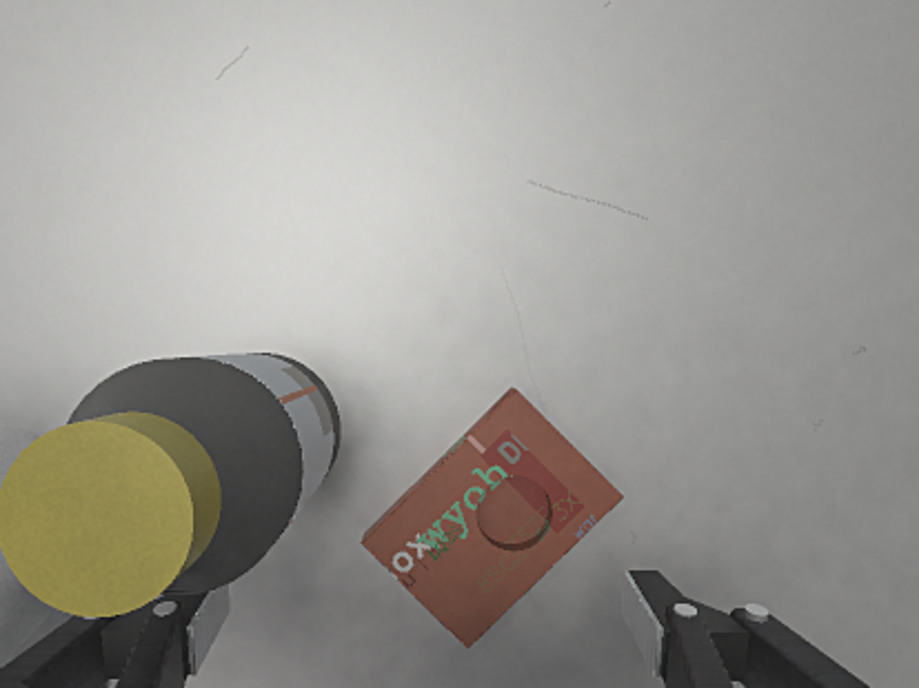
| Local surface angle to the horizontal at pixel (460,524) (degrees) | 0 deg |
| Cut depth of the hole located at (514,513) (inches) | 0.3 inches |
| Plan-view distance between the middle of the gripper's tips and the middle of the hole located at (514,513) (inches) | 1.1 inches |
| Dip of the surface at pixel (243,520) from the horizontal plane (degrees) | 61 deg |
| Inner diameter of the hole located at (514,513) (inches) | 0.9 inches |
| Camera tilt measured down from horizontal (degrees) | 87 deg |
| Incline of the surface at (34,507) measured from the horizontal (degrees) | 0 deg |
